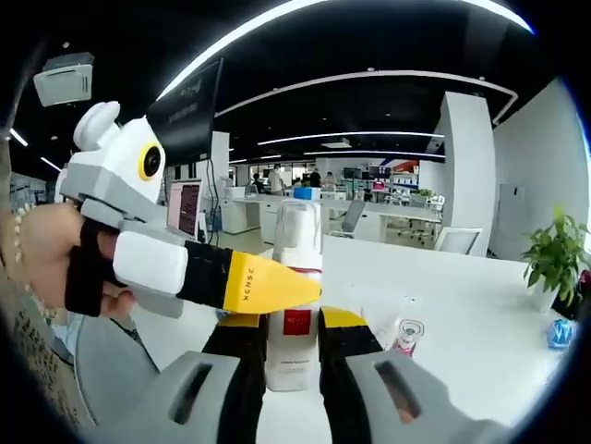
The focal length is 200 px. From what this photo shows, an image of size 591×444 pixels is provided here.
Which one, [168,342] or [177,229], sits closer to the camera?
[168,342]

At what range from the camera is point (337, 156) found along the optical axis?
5345 mm

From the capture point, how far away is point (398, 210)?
2558 millimetres

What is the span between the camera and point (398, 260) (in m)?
0.827

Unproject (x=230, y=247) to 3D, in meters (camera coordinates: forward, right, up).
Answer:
(3.132, -1.058, -0.431)

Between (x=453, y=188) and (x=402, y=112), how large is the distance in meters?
2.160

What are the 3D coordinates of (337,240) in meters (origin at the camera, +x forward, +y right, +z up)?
(1.165, 0.269, -0.117)

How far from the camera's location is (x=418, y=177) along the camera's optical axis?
188.59 inches

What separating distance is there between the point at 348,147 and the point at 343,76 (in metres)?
3.101

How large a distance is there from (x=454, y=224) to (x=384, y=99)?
7.928ft

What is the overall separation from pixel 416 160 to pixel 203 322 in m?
6.289

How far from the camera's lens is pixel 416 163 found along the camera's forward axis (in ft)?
15.676

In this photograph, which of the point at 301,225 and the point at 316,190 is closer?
the point at 301,225

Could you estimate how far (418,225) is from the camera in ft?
11.763

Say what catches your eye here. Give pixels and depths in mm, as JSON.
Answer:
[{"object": "white pump bottle", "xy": [295, 363], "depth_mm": 87}, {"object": "small pink-topped tube", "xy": [406, 335], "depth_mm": 197}]

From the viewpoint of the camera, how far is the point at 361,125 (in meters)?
4.165

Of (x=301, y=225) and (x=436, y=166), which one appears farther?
(x=436, y=166)

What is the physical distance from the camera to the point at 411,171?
16.094 feet
